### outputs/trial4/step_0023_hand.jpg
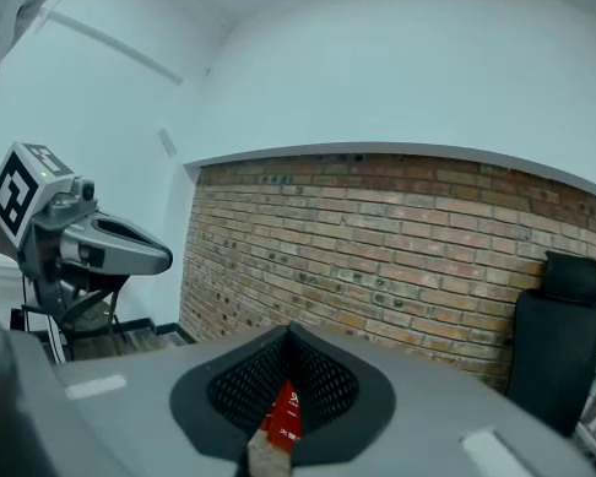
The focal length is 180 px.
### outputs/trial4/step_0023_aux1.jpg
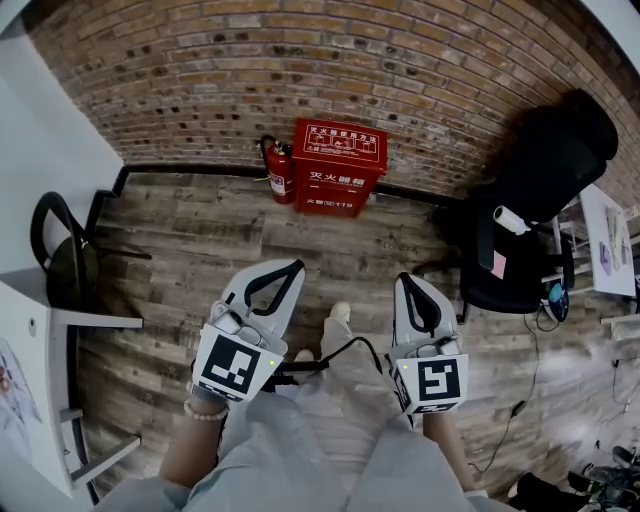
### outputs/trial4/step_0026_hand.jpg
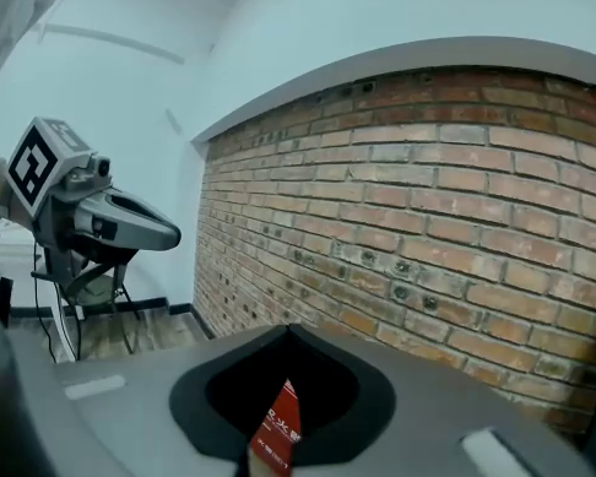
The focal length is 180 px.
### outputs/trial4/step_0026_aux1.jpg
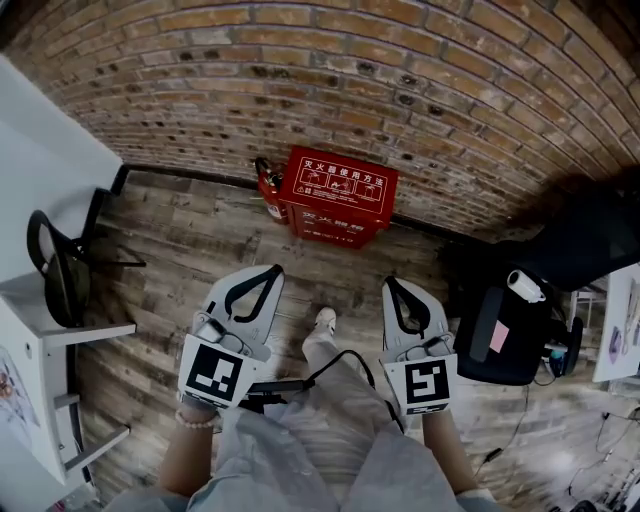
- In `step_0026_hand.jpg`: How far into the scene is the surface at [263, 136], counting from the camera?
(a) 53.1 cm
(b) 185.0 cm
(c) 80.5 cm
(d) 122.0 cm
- c
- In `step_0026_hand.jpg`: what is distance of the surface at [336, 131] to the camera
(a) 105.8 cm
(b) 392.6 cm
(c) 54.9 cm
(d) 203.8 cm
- c
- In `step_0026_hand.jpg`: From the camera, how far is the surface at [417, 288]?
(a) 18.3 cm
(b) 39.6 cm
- b
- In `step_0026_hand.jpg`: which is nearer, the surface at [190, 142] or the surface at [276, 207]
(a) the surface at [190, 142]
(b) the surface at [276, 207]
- b
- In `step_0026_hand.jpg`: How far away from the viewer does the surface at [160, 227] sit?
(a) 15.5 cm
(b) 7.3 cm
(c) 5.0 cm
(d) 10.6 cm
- a
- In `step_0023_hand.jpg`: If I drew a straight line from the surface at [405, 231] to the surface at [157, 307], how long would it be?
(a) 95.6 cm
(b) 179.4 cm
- b
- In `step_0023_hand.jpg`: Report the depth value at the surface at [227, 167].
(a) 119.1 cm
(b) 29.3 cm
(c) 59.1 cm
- a
